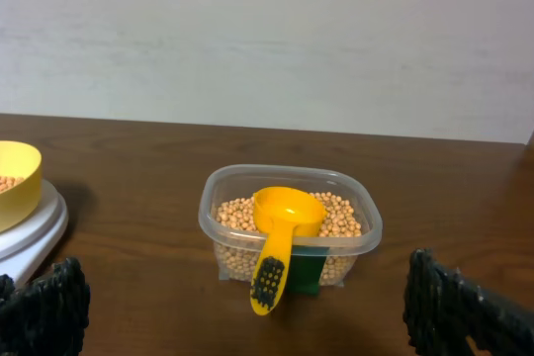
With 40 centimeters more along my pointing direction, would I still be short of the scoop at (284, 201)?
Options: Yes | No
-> No
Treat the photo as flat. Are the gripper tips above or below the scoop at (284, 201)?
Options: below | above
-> below
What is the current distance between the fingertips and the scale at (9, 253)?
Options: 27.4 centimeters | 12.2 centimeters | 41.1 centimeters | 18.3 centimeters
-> 27.4 centimeters
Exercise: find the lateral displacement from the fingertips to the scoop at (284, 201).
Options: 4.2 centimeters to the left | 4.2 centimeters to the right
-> 4.2 centimeters to the right
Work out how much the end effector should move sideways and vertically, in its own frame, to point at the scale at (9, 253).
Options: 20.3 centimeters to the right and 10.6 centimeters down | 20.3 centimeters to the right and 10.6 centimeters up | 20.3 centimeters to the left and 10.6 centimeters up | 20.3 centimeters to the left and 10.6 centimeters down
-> 20.3 centimeters to the left and 10.6 centimeters down
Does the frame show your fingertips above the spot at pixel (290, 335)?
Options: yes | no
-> yes
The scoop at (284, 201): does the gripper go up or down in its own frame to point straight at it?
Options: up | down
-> down
